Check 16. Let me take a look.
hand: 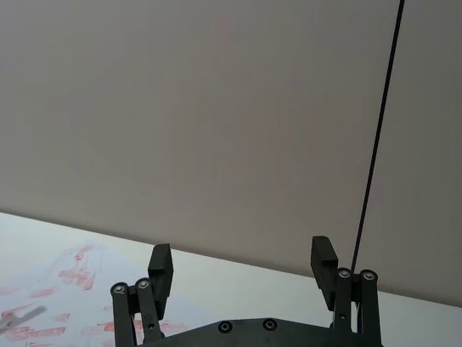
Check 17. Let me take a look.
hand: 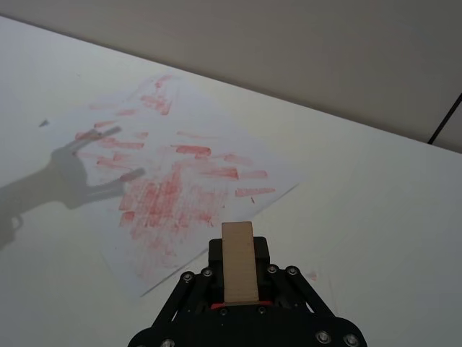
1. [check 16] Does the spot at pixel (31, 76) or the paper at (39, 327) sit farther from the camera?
Given the spot at pixel (31, 76) and the paper at (39, 327), the farther one from the lens is the spot at pixel (31, 76).
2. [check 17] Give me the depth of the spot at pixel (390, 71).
Relative to the camera, the spot at pixel (390, 71) sits at a depth of 312 millimeters.
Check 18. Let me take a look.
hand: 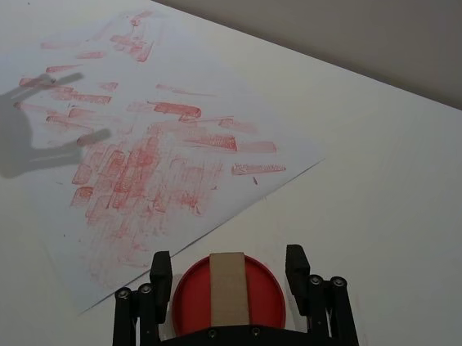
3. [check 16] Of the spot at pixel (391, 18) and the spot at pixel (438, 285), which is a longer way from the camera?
Of the spot at pixel (391, 18) and the spot at pixel (438, 285), the one sitting further away is the spot at pixel (438, 285).
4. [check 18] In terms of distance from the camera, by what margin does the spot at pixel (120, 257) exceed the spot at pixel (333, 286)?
Along the optical axis, the spot at pixel (120, 257) lies beyond the spot at pixel (333, 286) by 60 millimeters.
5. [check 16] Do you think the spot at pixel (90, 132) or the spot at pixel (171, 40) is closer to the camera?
For the spot at pixel (90, 132) versus the spot at pixel (171, 40), closer to the camera is the spot at pixel (171, 40).
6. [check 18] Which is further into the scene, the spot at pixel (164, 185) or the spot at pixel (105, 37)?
As for the spot at pixel (164, 185) and the spot at pixel (105, 37), the farther away is the spot at pixel (105, 37).
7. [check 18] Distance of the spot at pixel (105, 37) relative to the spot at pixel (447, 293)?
The distance from the spot at pixel (447, 293) to the spot at pixel (105, 37) is 385 millimeters.
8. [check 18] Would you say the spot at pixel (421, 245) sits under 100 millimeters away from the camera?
No.
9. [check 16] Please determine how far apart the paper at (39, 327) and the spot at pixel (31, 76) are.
The actual distance between the paper at (39, 327) and the spot at pixel (31, 76) is close to 334 millimeters.
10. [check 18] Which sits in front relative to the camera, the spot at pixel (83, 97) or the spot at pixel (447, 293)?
Weighing the spot at pixel (83, 97) against the spot at pixel (447, 293) for camera distance, the nearer is the spot at pixel (447, 293).
